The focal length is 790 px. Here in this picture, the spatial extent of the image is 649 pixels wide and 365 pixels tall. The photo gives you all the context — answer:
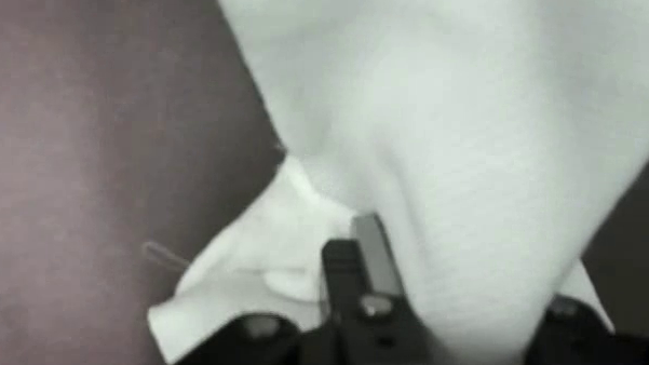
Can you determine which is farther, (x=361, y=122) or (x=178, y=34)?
(x=178, y=34)

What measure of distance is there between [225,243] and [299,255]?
2.0cm

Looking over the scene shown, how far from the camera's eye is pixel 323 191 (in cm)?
16.5

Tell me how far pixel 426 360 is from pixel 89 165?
114 millimetres

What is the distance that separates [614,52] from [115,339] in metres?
0.130

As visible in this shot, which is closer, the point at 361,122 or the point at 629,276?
the point at 361,122

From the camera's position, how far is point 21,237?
0.628ft

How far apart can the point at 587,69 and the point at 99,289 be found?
4.85 inches

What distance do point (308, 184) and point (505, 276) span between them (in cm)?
5.1

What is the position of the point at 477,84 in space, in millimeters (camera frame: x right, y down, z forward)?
(26, -17, 137)

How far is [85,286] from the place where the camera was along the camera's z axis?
0.192 m

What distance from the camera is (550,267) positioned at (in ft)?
0.432

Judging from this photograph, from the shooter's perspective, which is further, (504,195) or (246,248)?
(246,248)

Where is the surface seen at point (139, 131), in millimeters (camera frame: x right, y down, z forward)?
(-46, -13, 193)

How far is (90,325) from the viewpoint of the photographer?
0.192 meters

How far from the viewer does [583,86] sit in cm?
13.5

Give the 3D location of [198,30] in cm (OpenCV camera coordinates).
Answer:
(-3.1, -3.8, 19.4)

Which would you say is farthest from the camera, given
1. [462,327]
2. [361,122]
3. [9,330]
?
[9,330]

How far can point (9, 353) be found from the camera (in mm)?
191

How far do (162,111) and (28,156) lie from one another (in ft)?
0.115

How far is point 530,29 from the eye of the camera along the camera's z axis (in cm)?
13.4

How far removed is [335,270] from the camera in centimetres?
14.0

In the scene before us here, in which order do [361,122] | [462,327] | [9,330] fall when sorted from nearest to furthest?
[462,327] < [361,122] < [9,330]
